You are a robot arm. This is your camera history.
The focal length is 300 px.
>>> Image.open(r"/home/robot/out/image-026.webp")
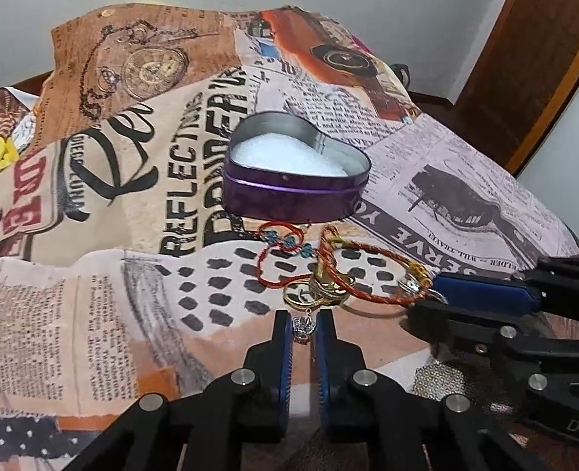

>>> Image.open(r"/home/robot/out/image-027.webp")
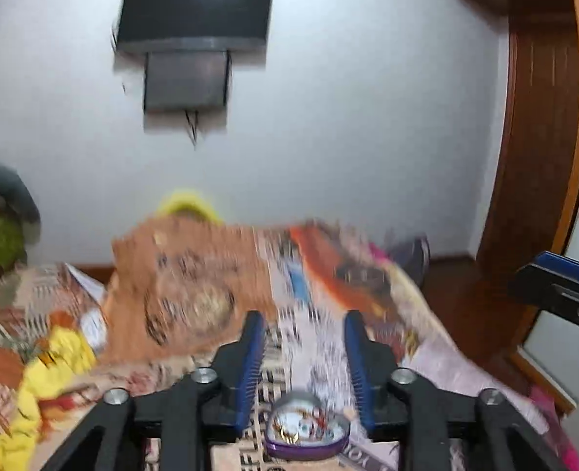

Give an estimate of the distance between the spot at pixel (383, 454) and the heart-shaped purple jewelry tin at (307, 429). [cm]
Looks like 9.8 cm.
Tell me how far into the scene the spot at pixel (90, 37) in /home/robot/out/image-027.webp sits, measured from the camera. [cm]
Roughly 98.6 cm from the viewpoint.
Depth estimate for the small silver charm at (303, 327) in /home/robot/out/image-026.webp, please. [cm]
13.1 cm.
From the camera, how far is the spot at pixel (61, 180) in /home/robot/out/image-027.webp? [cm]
Looks like 121.0 cm.
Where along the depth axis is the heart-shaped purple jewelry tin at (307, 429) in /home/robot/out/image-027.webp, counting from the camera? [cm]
Somewhere near 29.5 cm.
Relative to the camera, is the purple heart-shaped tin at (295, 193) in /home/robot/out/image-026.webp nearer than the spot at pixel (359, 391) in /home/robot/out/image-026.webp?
No.
